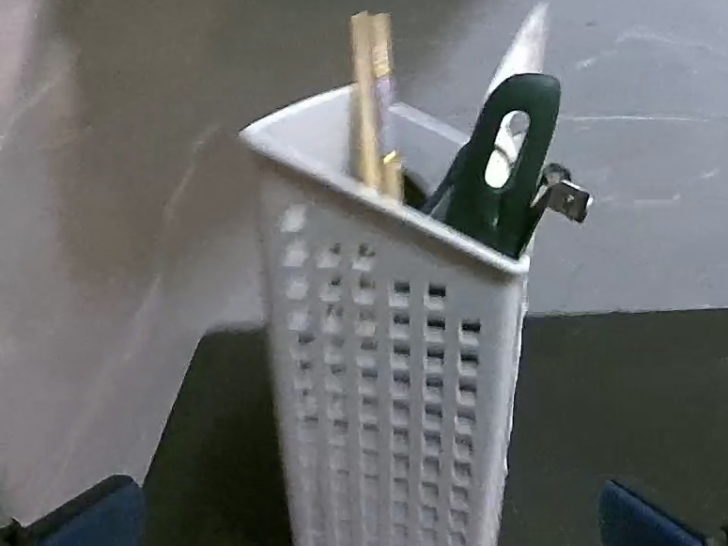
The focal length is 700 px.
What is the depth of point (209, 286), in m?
0.483
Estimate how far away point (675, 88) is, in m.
0.427
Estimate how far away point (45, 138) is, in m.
0.438
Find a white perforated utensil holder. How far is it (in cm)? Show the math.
Location: (397, 319)
Edge pixels: (273, 371), (520, 341)
Apparent span = √((520 - 273)² + (371 - 341)²) = 249 px
Physical span ≈ 7.6 cm
Distance from the camera = focal length × physical span / apparent span = 700 × 7.6 / 249 = 21.4 cm
